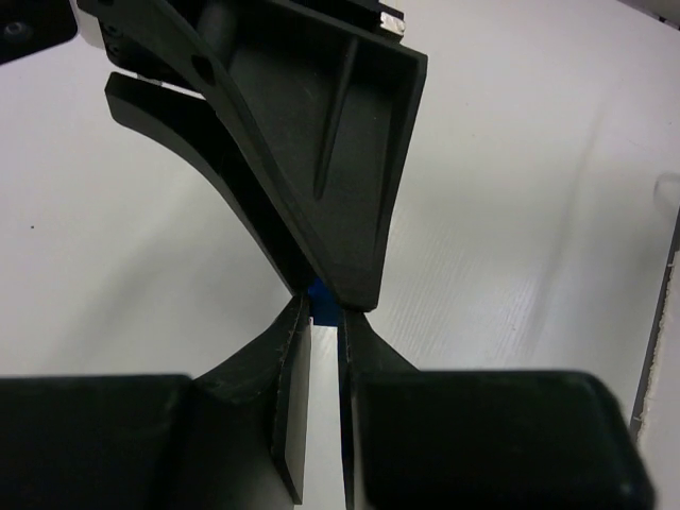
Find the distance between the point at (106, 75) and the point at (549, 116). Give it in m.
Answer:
0.478
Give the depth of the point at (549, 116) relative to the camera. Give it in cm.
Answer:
47.3
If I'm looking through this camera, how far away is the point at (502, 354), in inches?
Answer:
14.6
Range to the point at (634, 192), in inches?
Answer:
17.8
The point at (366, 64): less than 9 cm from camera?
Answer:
No
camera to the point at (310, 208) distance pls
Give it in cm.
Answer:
12.1
